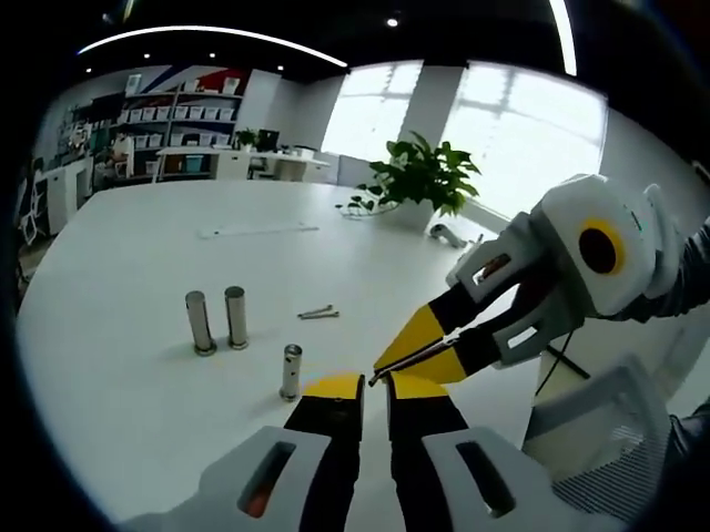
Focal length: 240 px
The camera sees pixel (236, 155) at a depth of 2.180 m.
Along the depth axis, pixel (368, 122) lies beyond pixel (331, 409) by 3.235 m.
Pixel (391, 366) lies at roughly 0.127 m from the camera.
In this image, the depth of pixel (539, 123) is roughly 1.654 m.
